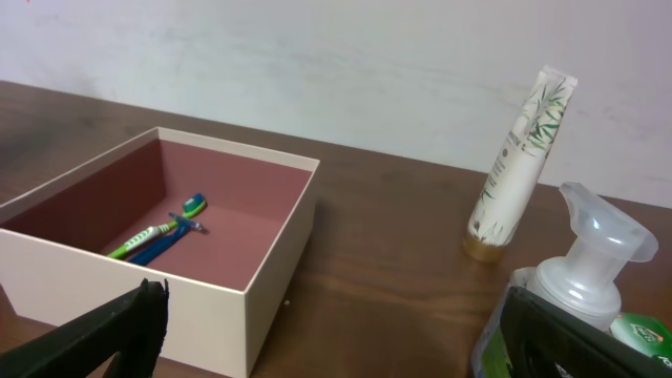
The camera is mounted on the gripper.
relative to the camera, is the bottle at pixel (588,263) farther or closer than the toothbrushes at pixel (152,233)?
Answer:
Closer
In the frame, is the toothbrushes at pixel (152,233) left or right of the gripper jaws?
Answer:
Left
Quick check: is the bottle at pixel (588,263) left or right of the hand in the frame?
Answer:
Right
